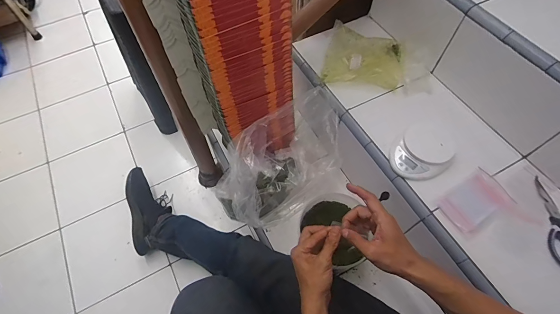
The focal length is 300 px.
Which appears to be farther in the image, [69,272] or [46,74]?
[46,74]

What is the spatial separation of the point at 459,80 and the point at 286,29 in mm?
450

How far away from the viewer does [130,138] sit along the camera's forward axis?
3.976 ft

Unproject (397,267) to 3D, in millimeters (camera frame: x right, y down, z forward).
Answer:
(179, 169, 455)

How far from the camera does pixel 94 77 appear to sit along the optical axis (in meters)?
1.406

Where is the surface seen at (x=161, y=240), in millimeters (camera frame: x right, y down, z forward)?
(-364, 257, 919)

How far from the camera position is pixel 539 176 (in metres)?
0.618

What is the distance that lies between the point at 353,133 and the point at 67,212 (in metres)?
1.031

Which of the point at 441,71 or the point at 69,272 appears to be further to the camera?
the point at 69,272

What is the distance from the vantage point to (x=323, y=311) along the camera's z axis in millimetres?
469

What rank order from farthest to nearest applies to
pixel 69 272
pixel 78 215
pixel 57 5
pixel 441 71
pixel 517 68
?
pixel 57 5 → pixel 78 215 → pixel 69 272 → pixel 441 71 → pixel 517 68

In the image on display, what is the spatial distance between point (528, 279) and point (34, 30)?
2145 millimetres

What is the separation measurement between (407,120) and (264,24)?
38.3 centimetres

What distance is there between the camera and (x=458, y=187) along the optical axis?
617 mm

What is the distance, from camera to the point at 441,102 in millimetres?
735

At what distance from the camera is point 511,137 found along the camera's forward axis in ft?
2.157

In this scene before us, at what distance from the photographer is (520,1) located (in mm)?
819

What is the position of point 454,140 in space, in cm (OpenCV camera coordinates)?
(37.8, -3.5, 64.9)

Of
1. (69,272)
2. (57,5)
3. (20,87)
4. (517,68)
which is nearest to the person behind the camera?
(517,68)

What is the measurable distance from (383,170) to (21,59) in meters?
1.815

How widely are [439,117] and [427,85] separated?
0.445ft

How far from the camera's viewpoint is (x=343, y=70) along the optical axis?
79.5cm

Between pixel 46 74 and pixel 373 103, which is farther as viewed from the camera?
pixel 46 74
